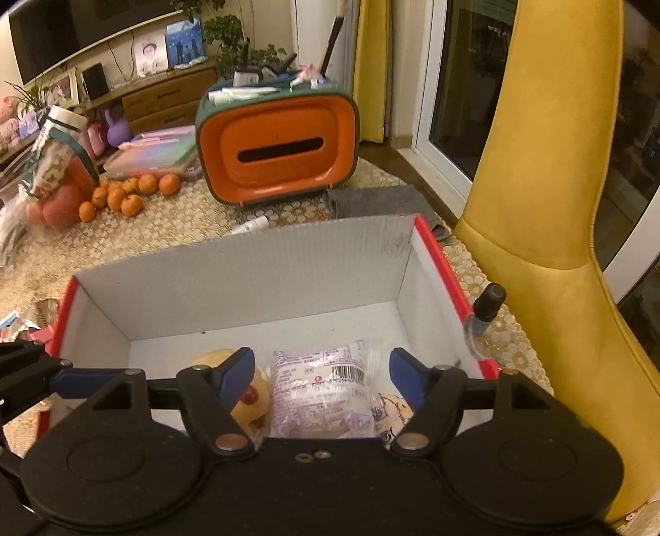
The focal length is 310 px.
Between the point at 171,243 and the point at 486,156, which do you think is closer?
the point at 486,156

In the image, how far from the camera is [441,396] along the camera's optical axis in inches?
2.99

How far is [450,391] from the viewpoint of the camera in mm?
78

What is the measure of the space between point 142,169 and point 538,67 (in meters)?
0.558

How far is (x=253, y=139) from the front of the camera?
30.7 centimetres

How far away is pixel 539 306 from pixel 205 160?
1.382 feet

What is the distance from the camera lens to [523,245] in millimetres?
297

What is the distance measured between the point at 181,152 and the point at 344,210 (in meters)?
0.288

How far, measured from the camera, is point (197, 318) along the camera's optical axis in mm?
255

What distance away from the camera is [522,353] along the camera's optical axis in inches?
9.81

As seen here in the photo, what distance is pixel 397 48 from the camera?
3.485ft

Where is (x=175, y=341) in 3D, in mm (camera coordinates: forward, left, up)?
(266, 144, -57)

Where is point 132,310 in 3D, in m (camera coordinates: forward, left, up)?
(0.229, 0.168, -0.025)

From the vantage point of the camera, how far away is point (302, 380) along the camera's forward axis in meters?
0.195

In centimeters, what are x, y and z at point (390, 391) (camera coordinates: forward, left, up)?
(23.7, -5.4, -9.0)

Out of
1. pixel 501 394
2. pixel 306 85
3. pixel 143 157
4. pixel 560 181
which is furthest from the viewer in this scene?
pixel 143 157

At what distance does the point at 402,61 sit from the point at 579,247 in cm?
128.0

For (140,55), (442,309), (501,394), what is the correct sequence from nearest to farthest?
(501,394) → (442,309) → (140,55)

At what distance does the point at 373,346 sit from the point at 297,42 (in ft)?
5.055

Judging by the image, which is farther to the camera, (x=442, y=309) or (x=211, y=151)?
(x=211, y=151)

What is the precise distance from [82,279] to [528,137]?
0.436 m

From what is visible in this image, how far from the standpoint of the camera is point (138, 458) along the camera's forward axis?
44 millimetres
